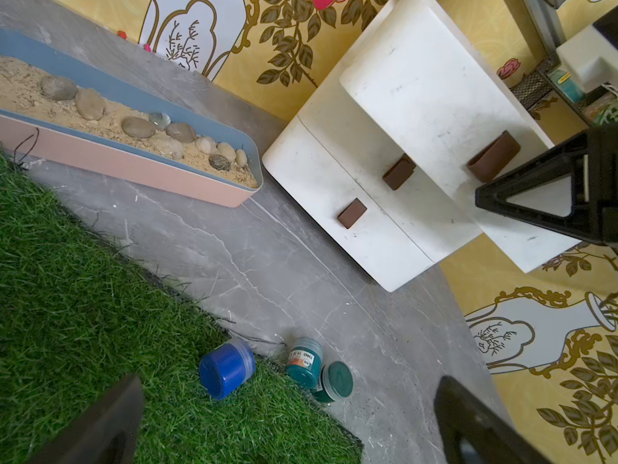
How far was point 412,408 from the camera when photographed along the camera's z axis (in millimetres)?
414

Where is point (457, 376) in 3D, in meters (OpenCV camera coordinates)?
(0.247, 0.227, 0.535)

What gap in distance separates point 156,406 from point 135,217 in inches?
6.15

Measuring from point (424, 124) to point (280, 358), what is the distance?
0.840 feet

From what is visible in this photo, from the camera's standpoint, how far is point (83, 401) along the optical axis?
17.9cm

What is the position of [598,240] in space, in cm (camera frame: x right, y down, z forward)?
(19.9, 0.5, 22.6)

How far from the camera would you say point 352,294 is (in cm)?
45.0

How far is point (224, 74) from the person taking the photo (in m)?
0.49

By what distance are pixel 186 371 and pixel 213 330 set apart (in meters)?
0.04

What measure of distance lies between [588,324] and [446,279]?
23.9cm

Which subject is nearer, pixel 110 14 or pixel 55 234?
pixel 55 234

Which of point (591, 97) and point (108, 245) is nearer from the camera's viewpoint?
point (108, 245)

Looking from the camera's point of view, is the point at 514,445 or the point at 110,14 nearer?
the point at 514,445

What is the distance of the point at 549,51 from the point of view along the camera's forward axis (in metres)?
0.63

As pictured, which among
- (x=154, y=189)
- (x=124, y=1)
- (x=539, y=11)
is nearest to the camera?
(x=154, y=189)

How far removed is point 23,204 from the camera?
20.5 centimetres

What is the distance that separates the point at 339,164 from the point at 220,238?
0.17 m

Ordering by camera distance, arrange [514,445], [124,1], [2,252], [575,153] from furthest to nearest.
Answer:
[124,1]
[575,153]
[2,252]
[514,445]

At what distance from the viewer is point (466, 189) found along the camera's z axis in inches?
12.31

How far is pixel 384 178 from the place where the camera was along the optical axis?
0.37 metres

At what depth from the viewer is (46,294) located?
0.19m

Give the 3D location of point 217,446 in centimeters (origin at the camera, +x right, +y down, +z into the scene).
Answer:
(-6.9, 15.0, 22.2)

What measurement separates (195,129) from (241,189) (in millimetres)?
92
